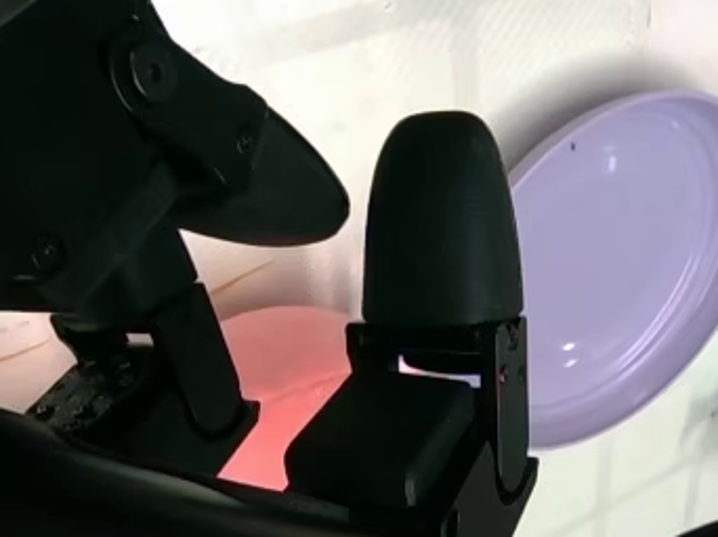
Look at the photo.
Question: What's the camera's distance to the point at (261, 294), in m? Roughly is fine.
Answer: Roughly 0.34 m from the viewpoint.

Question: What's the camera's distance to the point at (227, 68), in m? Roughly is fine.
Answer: Roughly 0.29 m from the viewpoint.

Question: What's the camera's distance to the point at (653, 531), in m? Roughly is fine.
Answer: Roughly 0.58 m from the viewpoint.

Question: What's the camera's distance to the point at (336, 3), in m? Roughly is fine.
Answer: Roughly 0.30 m from the viewpoint.

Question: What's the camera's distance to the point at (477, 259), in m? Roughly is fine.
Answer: Roughly 0.12 m from the viewpoint.

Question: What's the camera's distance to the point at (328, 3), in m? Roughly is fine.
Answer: Roughly 0.30 m from the viewpoint.

